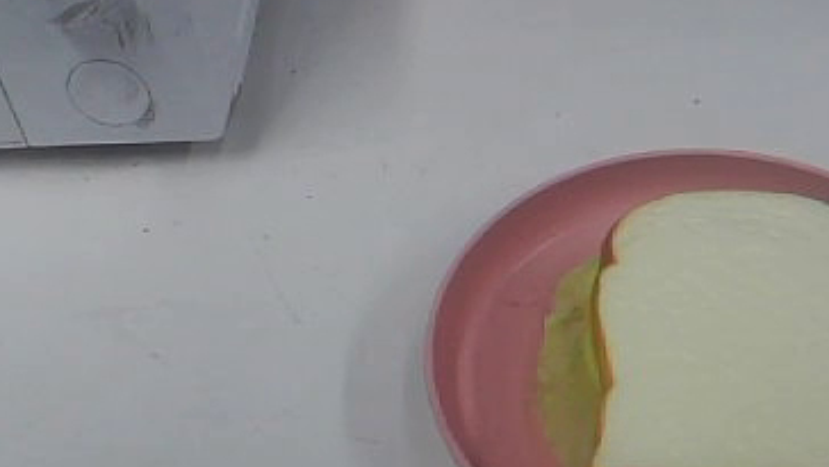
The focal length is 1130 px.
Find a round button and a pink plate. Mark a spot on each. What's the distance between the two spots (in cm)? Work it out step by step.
Round button: at (105, 92), depth ≈ 50.5 cm
Pink plate: at (497, 297), depth ≈ 46.1 cm
Gap across the image ≈ 19.4 cm
Depth gap = 50.5 - 46.1 = 4.4 cm
Straight-line distance = √(gap across the image² + depth gap²) = √(19.4² + 4.4²) = 19.9 cm
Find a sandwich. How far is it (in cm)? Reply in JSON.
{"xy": [754, 413], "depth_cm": 36.7}
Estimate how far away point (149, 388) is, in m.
0.456
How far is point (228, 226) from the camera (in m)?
0.513
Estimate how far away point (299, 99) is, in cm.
56.9
